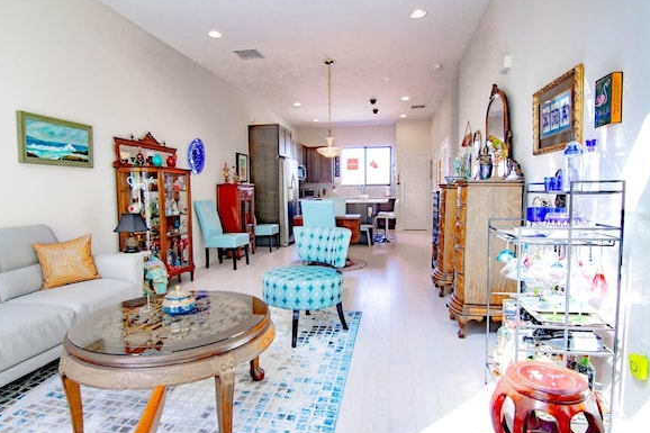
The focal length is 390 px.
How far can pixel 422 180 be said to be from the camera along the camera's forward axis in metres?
10.7

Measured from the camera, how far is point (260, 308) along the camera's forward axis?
6.99 feet

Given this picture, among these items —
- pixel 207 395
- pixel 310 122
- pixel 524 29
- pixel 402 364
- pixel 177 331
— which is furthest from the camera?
pixel 310 122

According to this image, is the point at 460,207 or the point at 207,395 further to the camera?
the point at 460,207

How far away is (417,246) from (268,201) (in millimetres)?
3120

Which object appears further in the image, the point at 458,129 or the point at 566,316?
the point at 458,129

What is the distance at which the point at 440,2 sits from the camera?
3.97 meters

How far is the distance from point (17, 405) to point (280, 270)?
183 cm

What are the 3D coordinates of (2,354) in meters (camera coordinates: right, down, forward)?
(-1.72, 0.74, 2.04)

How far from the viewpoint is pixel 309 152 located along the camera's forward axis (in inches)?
442

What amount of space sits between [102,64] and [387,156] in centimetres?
843

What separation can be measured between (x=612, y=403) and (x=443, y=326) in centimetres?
151

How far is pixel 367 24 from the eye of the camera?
14.5ft

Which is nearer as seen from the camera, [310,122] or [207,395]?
[207,395]

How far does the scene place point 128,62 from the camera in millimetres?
4273

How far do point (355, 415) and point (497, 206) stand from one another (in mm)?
1902

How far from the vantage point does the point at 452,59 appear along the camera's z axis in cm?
567

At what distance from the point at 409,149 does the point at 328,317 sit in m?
8.07

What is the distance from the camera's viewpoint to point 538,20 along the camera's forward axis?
9.28ft

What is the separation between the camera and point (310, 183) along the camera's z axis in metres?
11.3

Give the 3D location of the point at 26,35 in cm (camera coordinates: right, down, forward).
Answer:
(-239, -145, 307)

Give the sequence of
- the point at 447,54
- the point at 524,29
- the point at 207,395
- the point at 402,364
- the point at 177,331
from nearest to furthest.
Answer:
the point at 177,331
the point at 207,395
the point at 402,364
the point at 524,29
the point at 447,54

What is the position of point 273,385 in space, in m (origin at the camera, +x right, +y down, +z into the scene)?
(-0.31, 1.01, 2.32)
